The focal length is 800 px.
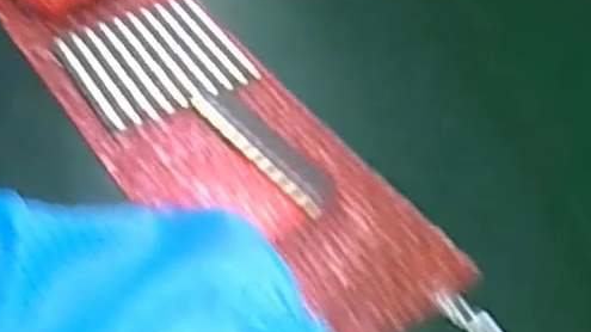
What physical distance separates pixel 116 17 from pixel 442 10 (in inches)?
8.93

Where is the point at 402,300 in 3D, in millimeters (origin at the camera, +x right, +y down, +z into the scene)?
(48, 61, 377)

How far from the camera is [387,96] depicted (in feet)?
2.003

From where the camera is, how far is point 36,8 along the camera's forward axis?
47.8cm

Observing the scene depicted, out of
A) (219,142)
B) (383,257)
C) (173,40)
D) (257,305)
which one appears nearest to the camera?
(257,305)

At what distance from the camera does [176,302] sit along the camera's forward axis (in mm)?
232

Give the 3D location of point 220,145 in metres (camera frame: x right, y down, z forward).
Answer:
(-0.041, -0.011, 0.429)

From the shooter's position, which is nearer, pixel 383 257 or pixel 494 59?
pixel 383 257

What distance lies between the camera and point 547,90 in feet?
1.783

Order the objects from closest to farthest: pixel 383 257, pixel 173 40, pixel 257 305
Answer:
pixel 257 305, pixel 383 257, pixel 173 40

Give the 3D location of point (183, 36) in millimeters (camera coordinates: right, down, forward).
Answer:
(-69, -79, 480)

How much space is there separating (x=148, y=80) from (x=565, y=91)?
27.3 cm

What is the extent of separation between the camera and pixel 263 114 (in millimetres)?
445

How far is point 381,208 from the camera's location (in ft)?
1.347

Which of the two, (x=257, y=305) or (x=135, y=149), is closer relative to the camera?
(x=257, y=305)

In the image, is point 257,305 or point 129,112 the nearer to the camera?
point 257,305

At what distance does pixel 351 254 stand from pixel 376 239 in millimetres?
17

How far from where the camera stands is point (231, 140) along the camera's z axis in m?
0.429

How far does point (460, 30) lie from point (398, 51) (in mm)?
60

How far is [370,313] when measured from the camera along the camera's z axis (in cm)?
36.7

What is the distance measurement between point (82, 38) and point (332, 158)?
0.170 metres

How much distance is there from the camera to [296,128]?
0.439 m

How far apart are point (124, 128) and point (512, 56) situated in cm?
26.0
